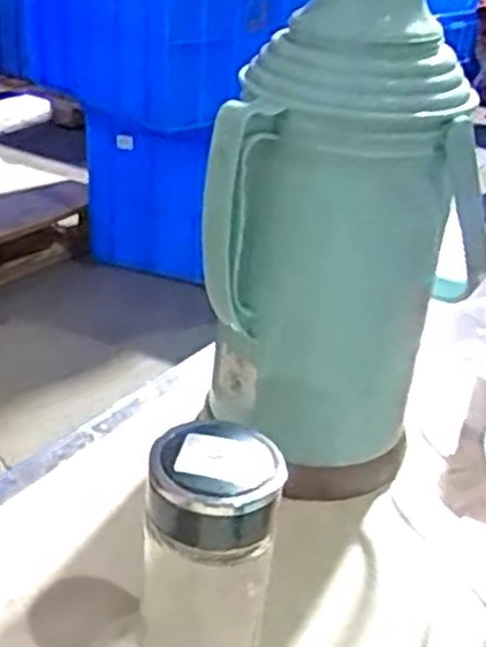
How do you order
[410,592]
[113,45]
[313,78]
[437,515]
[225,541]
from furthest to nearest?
[113,45] > [437,515] > [410,592] > [313,78] > [225,541]

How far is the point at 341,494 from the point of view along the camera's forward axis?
25.63 inches

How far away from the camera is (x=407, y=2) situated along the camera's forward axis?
0.53 metres

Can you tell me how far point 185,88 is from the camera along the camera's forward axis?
1797mm

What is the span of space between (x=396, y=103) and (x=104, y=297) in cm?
153.8

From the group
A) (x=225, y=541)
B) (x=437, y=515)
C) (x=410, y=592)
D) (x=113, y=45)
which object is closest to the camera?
(x=225, y=541)

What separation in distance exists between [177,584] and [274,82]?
31.1cm

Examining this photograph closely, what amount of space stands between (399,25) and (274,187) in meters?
0.13

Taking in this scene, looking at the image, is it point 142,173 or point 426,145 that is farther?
point 142,173

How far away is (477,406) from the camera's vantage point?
72.2 cm

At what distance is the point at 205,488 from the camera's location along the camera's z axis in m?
0.39

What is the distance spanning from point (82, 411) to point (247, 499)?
4.209 ft

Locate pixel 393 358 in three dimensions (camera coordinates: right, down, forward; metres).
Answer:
(0.109, 0.025, 0.618)

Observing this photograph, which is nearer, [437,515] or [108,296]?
[437,515]

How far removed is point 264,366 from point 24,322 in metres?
1.33

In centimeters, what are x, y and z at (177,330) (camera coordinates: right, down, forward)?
(-14.9, 1.7, 188.7)

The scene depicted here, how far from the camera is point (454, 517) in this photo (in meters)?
0.65

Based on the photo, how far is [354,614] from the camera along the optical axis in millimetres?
550

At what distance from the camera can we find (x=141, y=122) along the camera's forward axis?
1.86m

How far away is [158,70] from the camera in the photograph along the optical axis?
6.012 ft

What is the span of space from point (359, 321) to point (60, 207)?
1.64 m

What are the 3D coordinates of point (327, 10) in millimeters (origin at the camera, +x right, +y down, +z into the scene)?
(54, -202, 542)

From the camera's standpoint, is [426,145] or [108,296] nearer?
[426,145]
